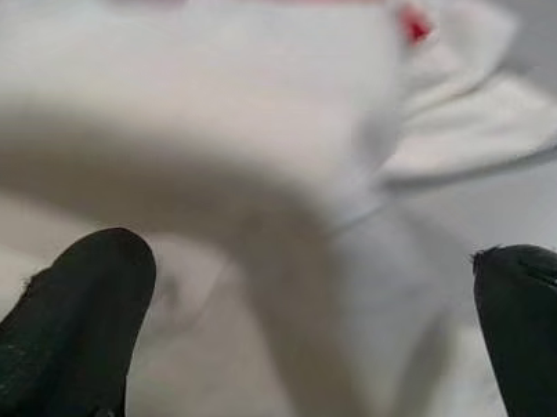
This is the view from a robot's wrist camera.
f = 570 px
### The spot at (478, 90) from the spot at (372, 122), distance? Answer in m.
The distance is about 0.232 metres.

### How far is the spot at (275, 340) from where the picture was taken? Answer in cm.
The spot at (275, 340) sits about 13.7 centimetres away.

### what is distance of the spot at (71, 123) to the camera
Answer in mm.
About 106 millimetres from the camera.

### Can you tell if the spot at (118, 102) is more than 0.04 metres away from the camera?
Yes.

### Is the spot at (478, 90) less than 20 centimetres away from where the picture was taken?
No.

